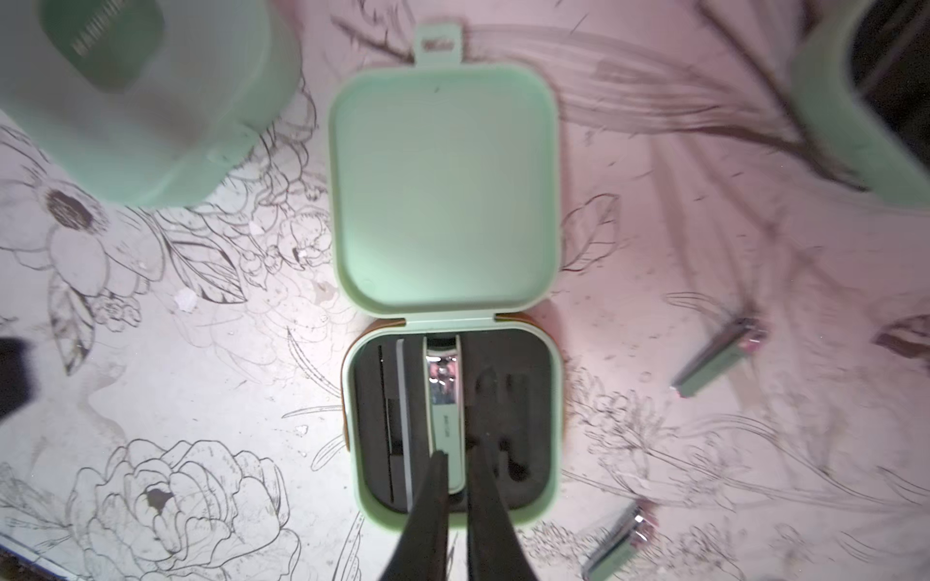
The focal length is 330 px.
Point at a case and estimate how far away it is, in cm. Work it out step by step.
Position in the image: (443, 131)
Edge pixels: (338, 279), (557, 271)
Size in the image = sqrt((557 - 338)^2 + (279 - 271)^2) = 219 px
True size ≈ 11.0 cm
Distance from the camera = focal length * true size / size in the image = 330 * 11.0 / 219 = 16.6 cm
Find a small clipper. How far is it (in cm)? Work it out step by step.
Position in the image: (443, 349)
Edge pixels: (441, 338), (448, 491)
Size in the image = sqrt((448 - 441)^2 + (491 - 338)^2) = 153 px
True size ≈ 7.9 cm
Distance from the camera = focal length * true size / size in the image = 330 * 7.9 / 153 = 17.0 cm
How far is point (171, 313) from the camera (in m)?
0.170
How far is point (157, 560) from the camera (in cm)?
19.2
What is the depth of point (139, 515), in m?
0.187
